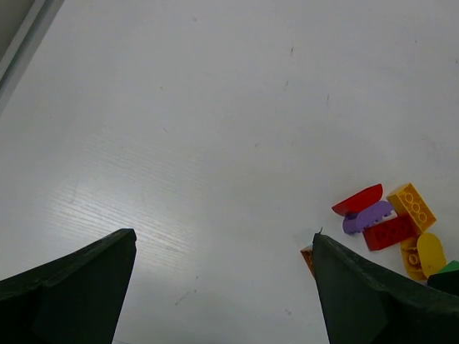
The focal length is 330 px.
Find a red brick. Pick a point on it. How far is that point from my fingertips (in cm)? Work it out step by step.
Where the fingertips would meet: pixel (221, 239), depth ~ 14.9 cm
Red brick: pixel (390, 231), depth ~ 42.4 cm
Forward = object depth - fingertip depth = 42.4 - 14.9 = 27.5 cm
Right of the fingertips ~ 20.8 cm
Down from the fingertips ~ 2.1 cm
Straight-line distance = sqrt(forward**2 + right**2 + down**2) = sqrt(27.5**2 + 20.8**2 + 2.1**2) = 34.5 cm
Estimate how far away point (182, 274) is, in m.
0.373
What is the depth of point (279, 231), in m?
0.410
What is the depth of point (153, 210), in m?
0.380
